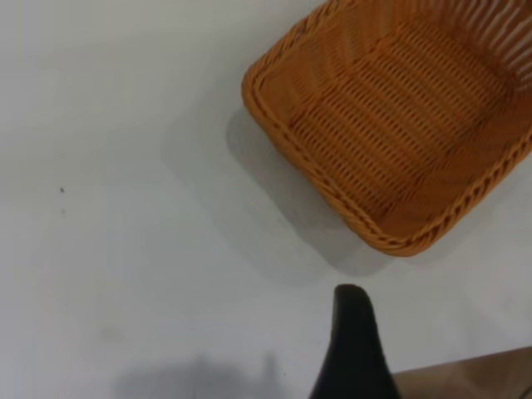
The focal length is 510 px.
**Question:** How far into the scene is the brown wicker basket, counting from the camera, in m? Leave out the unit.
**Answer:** 0.500

